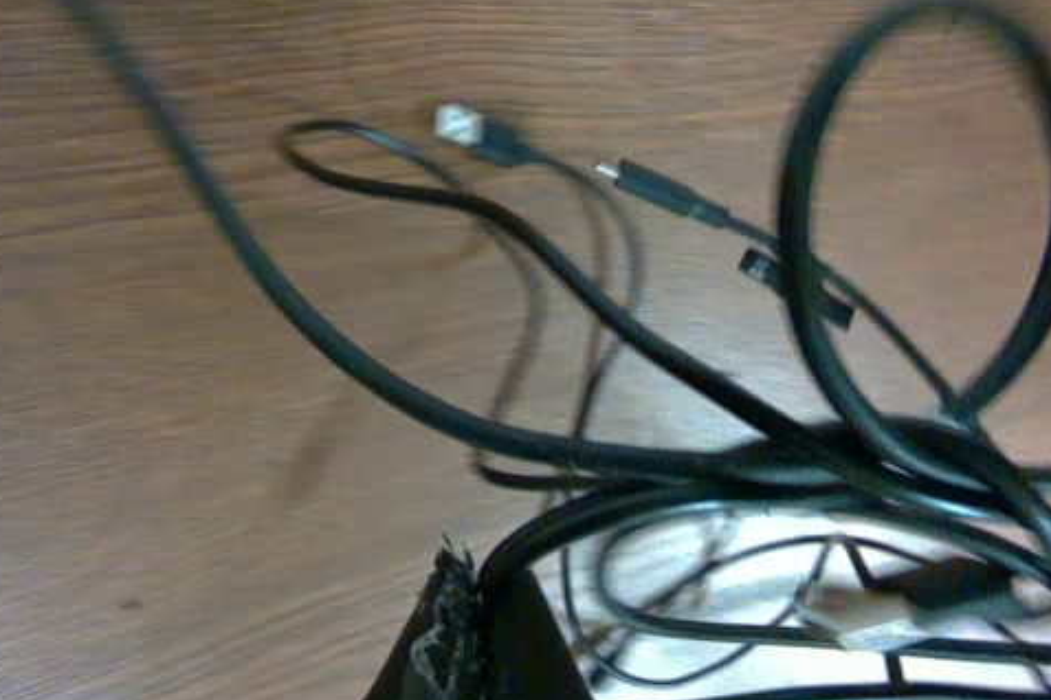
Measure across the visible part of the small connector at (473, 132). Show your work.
Physical size ≈ 3.9 cm
Edges: (436, 116), (537, 159)
Apparent size = √((537 − 436)² + (159 − 116)²) = 110 px
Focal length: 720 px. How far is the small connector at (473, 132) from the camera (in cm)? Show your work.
Depth = focal length × physical size / apparent size = 720 × 3.9 / 110 = 25.5 cm
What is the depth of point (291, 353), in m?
0.234
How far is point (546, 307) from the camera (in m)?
0.263
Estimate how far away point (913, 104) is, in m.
0.309
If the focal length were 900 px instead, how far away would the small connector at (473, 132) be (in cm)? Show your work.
Depth = focal length × physical size / apparent size = 900 × 3.9 / 110 = 31.9 cm
